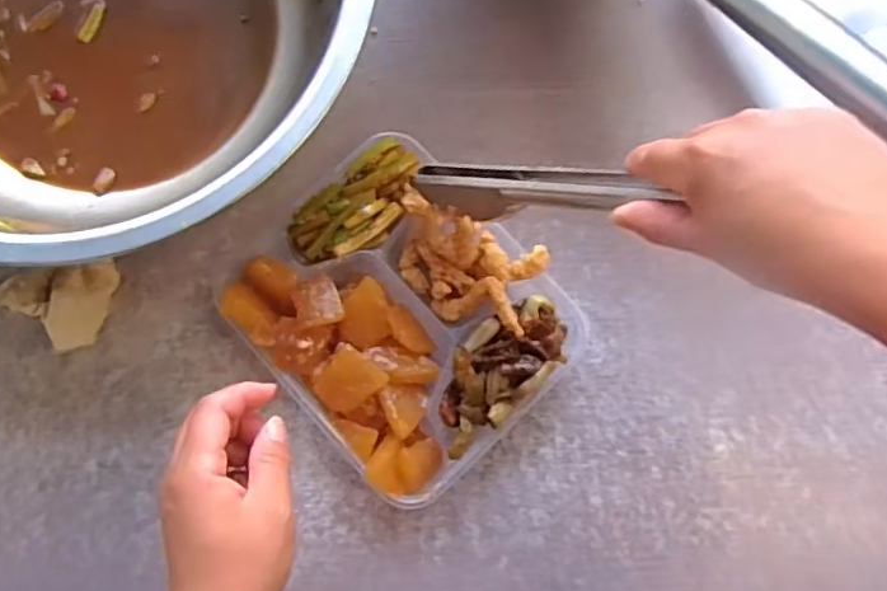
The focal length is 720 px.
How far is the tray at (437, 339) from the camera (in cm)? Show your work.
Edge pixels: (302, 204), (516, 426)
Actual size: about 21.2 cm
Size in pixels = sqrt((516 - 302)^2 + (426 - 204)^2) = 308 px
Distance = focal length * actual size / size in pixels = 720 * 21.2 / 308 = 49.6 cm
